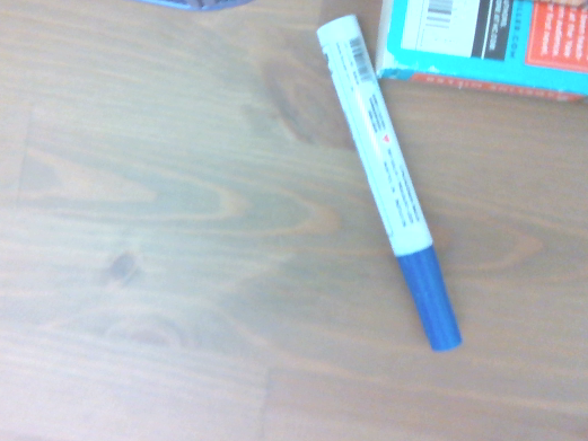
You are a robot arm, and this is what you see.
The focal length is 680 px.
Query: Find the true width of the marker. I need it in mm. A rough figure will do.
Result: Around 16 mm
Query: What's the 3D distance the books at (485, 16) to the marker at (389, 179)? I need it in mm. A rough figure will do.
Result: Around 71 mm
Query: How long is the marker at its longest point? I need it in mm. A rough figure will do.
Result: Around 139 mm
